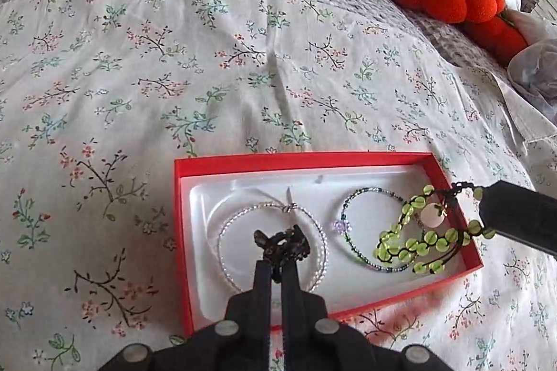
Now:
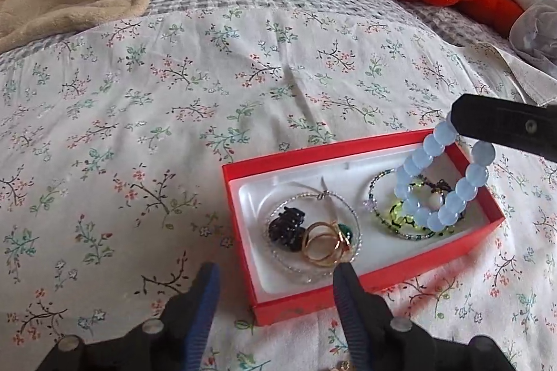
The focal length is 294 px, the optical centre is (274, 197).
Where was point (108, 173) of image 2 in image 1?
[57, 144]
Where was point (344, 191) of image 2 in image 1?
[313, 207]
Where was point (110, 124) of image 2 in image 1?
[70, 88]
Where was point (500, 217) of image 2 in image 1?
[478, 265]
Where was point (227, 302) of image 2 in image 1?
[163, 313]
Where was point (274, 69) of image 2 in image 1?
[258, 54]
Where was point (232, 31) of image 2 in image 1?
[221, 5]
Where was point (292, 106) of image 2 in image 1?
[269, 98]
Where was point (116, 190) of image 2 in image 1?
[62, 165]
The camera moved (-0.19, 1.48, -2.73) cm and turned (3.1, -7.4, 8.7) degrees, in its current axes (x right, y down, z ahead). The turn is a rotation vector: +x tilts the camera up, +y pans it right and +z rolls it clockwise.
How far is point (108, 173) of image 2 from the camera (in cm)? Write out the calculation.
Same point in image 1: (57, 144)
Lens distortion: too large to triangulate
Estimated depth ~ 23.3 cm
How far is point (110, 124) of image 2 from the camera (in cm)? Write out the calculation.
Same point in image 1: (70, 88)
Lens distortion: too large to triangulate
Estimated depth ~ 27.6 cm
